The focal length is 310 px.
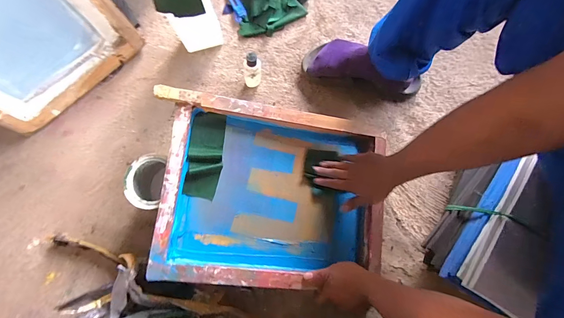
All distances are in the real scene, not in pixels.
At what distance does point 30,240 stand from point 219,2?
74.3 cm

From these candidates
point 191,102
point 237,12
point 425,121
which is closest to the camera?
point 191,102

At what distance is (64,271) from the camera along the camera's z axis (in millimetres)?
703

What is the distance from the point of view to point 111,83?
2.657 feet

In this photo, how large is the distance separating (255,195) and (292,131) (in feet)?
0.525

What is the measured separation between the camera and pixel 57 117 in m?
0.774

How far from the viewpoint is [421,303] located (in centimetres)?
39.4

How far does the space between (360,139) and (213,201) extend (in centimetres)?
34.5

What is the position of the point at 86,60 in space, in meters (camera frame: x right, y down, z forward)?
(-0.477, -0.240, 0.764)

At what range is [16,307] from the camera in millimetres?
694

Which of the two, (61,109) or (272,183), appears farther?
(61,109)

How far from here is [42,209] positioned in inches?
28.55

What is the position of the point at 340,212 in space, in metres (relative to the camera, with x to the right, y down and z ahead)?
(0.126, 0.114, 0.678)

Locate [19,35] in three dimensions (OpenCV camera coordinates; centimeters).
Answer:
(-55.5, -26.0, 66.4)

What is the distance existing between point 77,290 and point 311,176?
577 millimetres

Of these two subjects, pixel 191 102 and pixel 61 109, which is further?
pixel 61 109

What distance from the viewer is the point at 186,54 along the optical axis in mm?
816

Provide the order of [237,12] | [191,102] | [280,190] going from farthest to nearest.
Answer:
[237,12], [280,190], [191,102]

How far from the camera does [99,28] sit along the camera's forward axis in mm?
741

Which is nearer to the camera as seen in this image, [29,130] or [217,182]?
[217,182]

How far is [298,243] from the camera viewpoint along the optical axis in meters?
0.656

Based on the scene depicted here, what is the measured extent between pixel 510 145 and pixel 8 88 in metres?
0.943

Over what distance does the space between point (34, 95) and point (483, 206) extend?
99.2 centimetres
